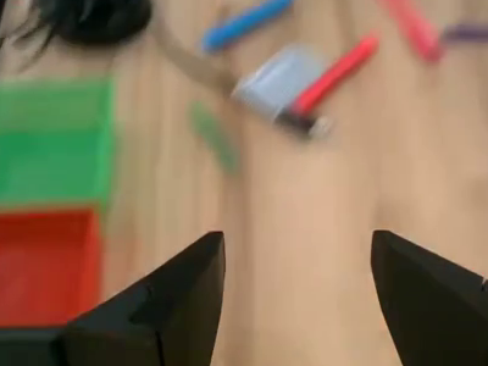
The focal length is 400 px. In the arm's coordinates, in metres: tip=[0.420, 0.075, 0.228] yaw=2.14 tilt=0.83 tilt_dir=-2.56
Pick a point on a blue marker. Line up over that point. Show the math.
Blue marker: pixel (226, 33)
Spot straight below the gripper: (286, 340)
Error right in the picture: about -0.057 m
Error up in the picture: about 0.305 m
Picture right, in the arm's axes = (cos(yaw), sin(yaw)) = (cos(2.14), sin(2.14)) = (-0.539, 0.842)
Picture up, in the arm's axes = (-sin(yaw), cos(yaw)) = (-0.842, -0.539)
Move = error right * picture right + error up * picture up = -0.057 * (-0.539, 0.842) + 0.305 * (-0.842, -0.539) = (-0.226, -0.212) m
New position = tip + move = (0.420, 0.075) + (-0.226, -0.212) = (0.194, -0.137) m
Distance to move = sqrt((-0.226)^2 + (-0.212)^2) = 0.310 m
Already lined up (within 0.02 m)? 0.310 >= 0.02, so no
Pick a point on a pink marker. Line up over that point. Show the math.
Pink marker: pixel (417, 31)
Spot straight below the gripper: (286, 340)
Error right in the picture: about 0.157 m
Error up in the picture: about 0.321 m
Picture right, in the arm's axes = (cos(yaw), sin(yaw)) = (cos(2.14), sin(2.14)) = (-0.539, 0.842)
Picture up, in the arm's axes = (-sin(yaw), cos(yaw)) = (-0.842, -0.539)
Move = error right * picture right + error up * picture up = 0.157 * (-0.539, 0.842) + 0.321 * (-0.842, -0.539) = (-0.355, -0.041) m
New position = tip + move = (0.420, 0.075) + (-0.355, -0.041) = (0.065, 0.034) m
Distance to move = sqrt((-0.355)^2 + (-0.041)^2) = 0.357 m
Already lined up (within 0.02 m)? 0.357 >= 0.02, so no
